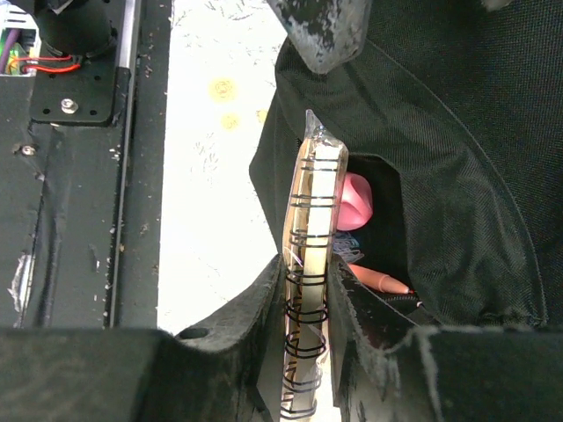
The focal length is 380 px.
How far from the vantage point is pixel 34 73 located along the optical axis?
39.3 centimetres

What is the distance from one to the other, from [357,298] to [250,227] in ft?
0.898

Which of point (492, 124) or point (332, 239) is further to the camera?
point (492, 124)

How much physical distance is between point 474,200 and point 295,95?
0.120 meters

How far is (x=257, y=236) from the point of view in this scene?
361mm

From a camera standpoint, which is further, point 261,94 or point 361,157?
point 261,94

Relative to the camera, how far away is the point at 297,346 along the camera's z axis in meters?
0.124

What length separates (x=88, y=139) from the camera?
14.73 inches

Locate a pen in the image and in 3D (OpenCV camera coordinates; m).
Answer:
[376, 281], at (0.057, 0.042, 0.224)

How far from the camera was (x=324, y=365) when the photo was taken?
12.8cm

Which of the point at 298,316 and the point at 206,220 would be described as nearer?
the point at 298,316

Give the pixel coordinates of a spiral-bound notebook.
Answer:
(310, 212)

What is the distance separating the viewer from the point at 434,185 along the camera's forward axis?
189 mm

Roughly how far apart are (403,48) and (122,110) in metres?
0.289

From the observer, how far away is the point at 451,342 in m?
0.031

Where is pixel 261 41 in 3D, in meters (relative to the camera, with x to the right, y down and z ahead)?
(-0.022, -0.195, 0.441)

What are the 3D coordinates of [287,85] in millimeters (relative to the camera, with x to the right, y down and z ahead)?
(4, -76, 231)

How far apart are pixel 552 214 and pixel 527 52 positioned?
75mm

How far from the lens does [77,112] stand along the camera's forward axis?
376mm
